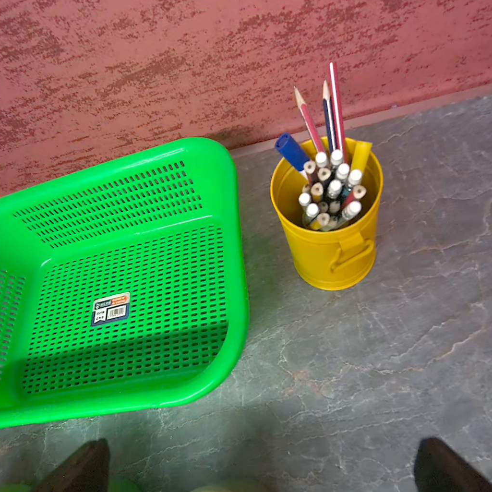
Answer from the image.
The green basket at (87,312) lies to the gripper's left.
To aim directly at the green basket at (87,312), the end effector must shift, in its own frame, down.
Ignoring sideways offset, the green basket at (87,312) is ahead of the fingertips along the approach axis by 11.8 inches.
